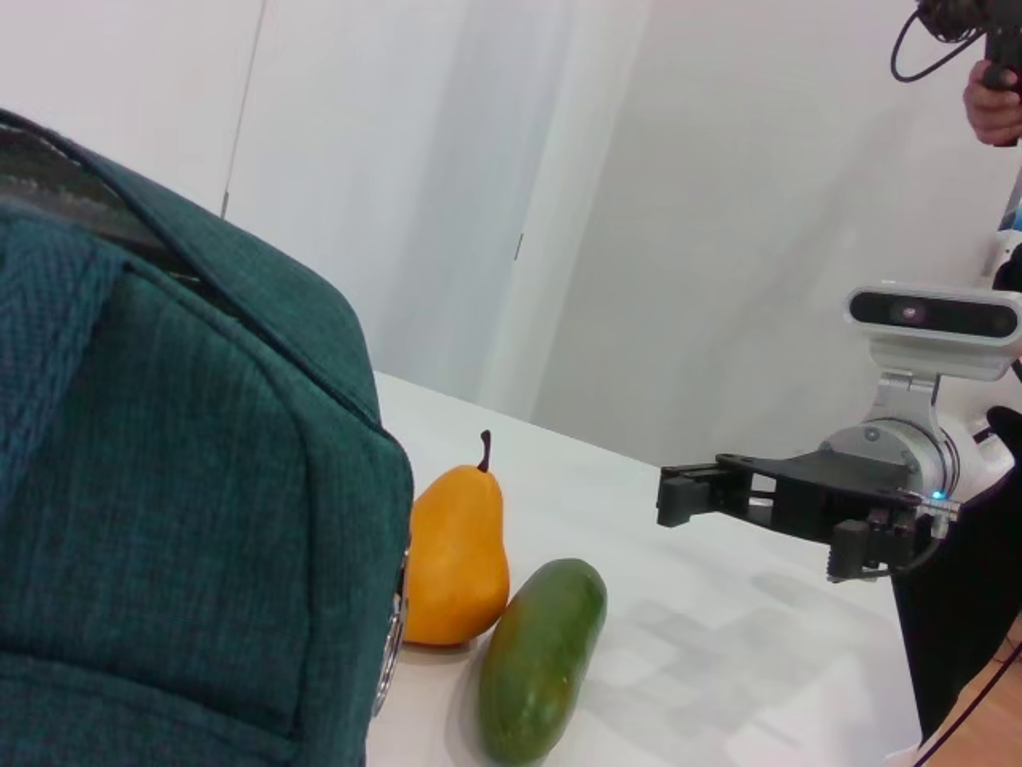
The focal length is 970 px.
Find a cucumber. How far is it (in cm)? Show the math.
Position in the image: (545, 638)
Opposite edges: (490, 644), (584, 676)
Apparent span = sqrt((584 - 490)^2 + (676 - 644)^2) = 99 px
True span ≈ 4.3 cm
Distance from the camera = focal length * true span / apparent span = 970 * 4.3 / 99 = 42.1 cm
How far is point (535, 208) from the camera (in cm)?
142.4
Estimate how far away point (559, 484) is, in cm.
78.1
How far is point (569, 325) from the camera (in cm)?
172.1
